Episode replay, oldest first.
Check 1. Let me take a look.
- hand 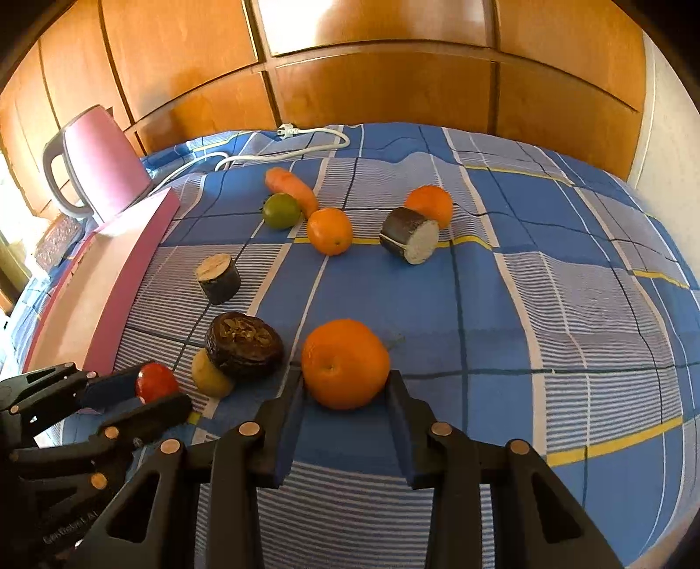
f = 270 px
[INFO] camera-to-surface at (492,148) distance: 0.300 metres
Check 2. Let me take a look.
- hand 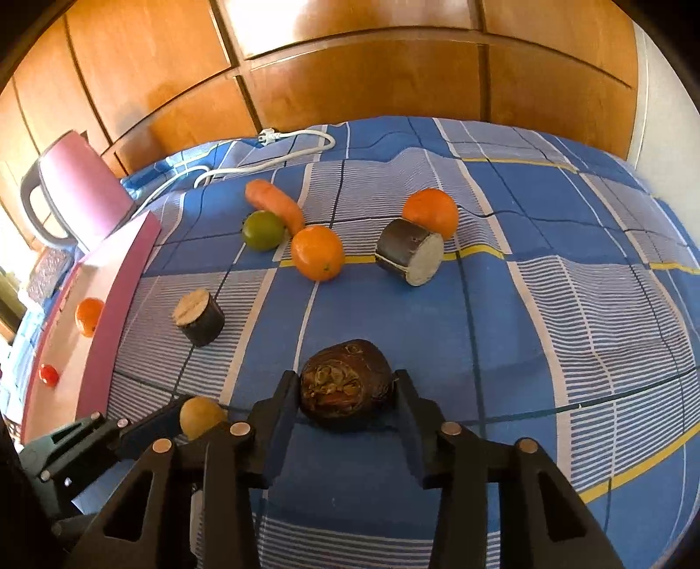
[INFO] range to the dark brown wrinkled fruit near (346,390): 0.103 metres
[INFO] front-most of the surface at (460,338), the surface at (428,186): the surface at (460,338)
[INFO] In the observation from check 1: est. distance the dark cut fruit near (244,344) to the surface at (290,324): 0.043 metres
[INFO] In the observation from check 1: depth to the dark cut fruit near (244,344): 0.123 metres
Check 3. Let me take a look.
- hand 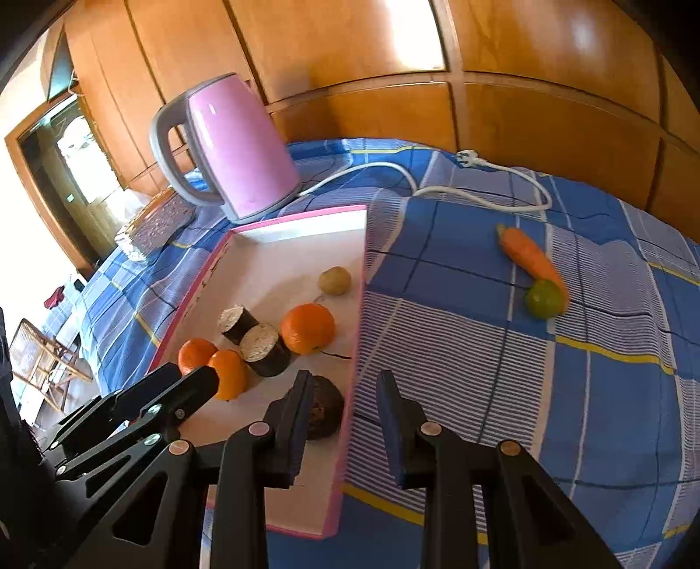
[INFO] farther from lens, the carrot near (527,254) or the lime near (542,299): the carrot
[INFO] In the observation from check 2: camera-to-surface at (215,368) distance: 0.147 metres
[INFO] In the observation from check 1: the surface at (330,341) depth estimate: 0.108 metres
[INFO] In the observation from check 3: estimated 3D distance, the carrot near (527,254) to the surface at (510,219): 0.066 metres
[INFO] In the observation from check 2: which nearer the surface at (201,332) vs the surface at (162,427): the surface at (162,427)
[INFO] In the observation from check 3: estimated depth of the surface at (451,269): 0.237 metres
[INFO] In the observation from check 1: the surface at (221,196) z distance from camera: 0.299 metres
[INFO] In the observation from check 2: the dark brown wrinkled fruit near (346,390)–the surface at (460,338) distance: 0.066 metres
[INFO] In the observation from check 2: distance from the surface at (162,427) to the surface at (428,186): 0.257 metres
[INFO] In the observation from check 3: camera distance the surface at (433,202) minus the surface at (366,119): -0.122 metres
